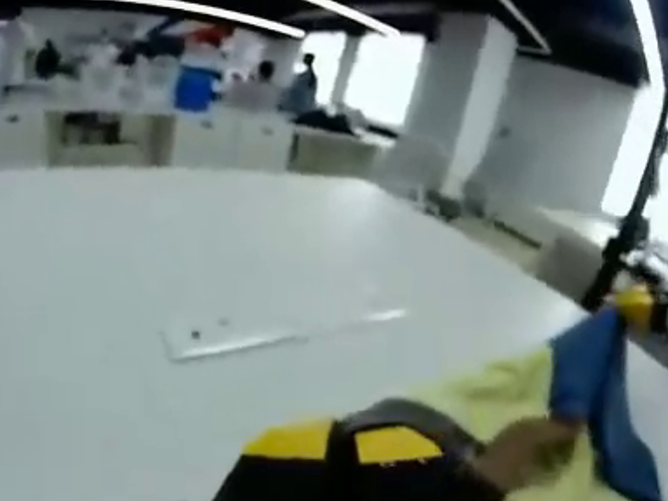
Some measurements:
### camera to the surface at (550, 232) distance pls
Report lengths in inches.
82.4

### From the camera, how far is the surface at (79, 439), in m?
0.173

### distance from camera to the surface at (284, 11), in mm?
5468

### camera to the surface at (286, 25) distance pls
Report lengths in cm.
567.1

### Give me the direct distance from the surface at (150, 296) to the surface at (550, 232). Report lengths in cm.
236.5

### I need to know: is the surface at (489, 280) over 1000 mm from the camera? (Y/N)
N

